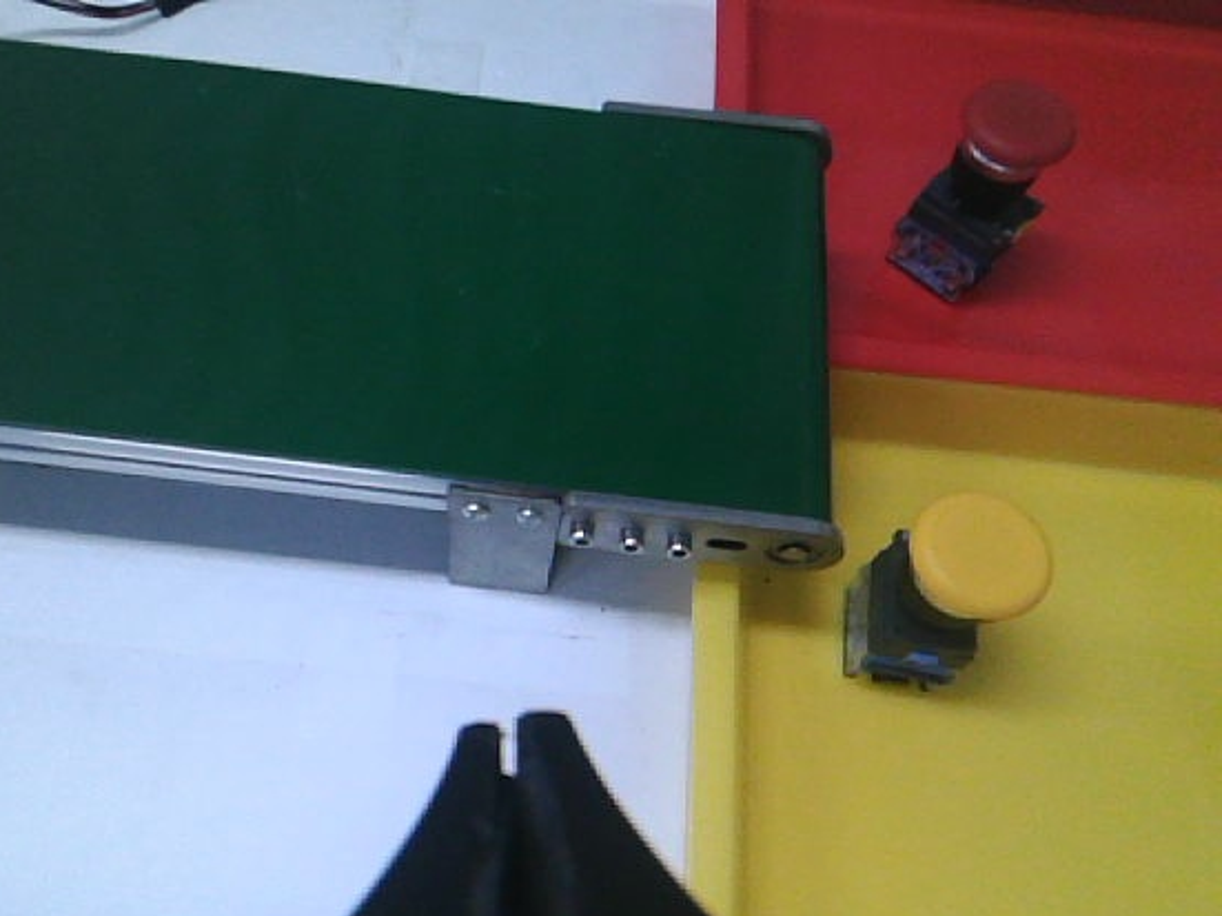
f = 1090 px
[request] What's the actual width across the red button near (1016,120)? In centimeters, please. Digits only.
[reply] 3.6
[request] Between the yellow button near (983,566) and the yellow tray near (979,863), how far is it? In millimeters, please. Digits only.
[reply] 100
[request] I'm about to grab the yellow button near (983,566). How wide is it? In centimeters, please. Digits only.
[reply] 3.8
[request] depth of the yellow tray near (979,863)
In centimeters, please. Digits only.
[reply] 33.5
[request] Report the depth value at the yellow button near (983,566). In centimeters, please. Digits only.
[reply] 29.8
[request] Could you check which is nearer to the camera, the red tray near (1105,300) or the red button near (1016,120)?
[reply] red button
